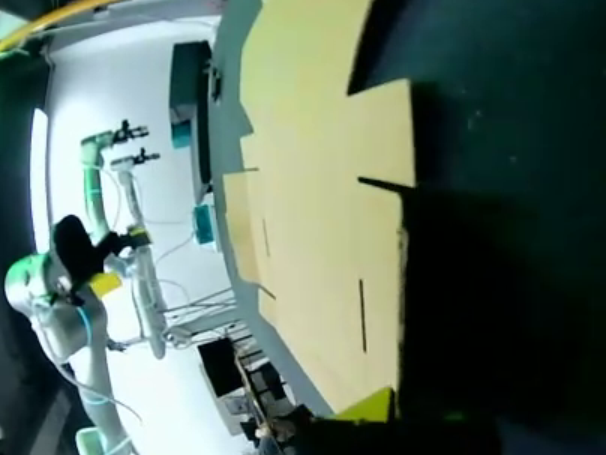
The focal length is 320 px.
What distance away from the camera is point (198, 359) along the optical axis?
9.972 ft

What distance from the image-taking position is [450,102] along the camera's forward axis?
3.46 inches

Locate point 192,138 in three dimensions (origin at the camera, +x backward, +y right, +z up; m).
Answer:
(-1.729, -0.671, 0.519)

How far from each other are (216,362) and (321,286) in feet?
6.433

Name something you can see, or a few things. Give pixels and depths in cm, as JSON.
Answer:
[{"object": "cardboard", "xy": [320, 183], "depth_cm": 18.0}]

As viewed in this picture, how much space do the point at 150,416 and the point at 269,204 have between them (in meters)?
3.657

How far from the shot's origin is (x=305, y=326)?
0.252 meters

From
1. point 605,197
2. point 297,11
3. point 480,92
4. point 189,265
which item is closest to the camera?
point 605,197

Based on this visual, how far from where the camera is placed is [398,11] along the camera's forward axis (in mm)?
103

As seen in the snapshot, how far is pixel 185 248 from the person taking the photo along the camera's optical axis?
9.986ft

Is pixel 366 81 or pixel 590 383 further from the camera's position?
pixel 366 81

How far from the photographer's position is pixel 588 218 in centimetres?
5.1

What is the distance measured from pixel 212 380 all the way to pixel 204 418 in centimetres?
175.7

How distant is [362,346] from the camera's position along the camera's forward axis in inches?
6.30

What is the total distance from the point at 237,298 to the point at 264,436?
2405 mm

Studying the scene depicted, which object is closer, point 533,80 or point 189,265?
point 533,80

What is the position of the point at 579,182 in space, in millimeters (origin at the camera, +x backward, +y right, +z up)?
(-52, 63, 14)

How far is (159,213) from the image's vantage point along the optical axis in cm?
294.5
